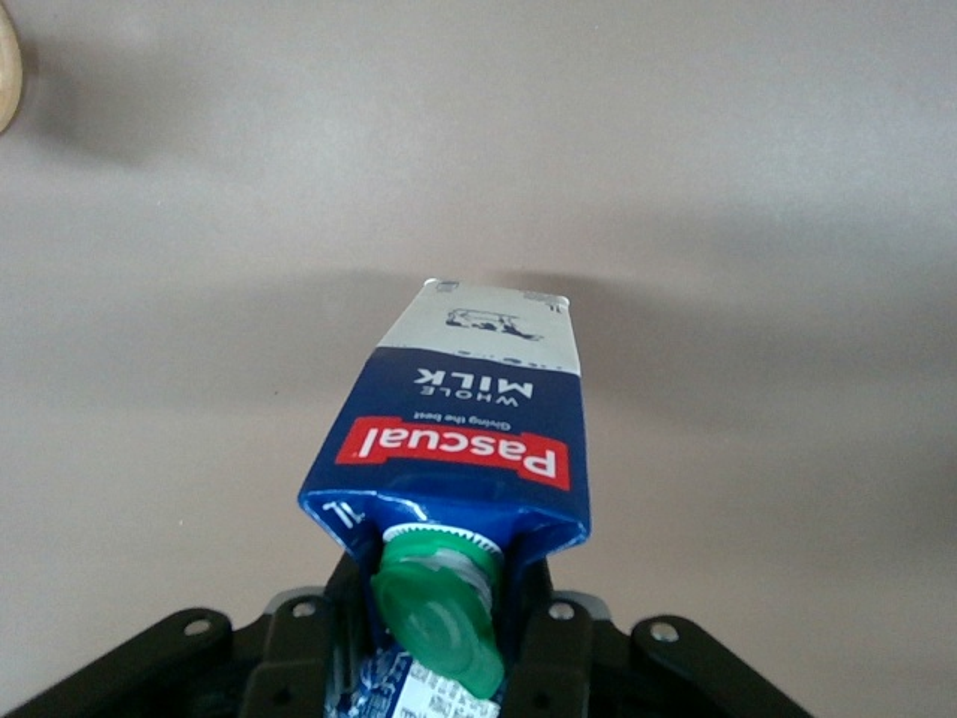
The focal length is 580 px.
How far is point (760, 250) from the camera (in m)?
0.41
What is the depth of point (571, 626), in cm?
11.3
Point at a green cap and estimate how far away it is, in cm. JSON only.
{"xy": [434, 612], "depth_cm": 12.3}
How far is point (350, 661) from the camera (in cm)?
12.8
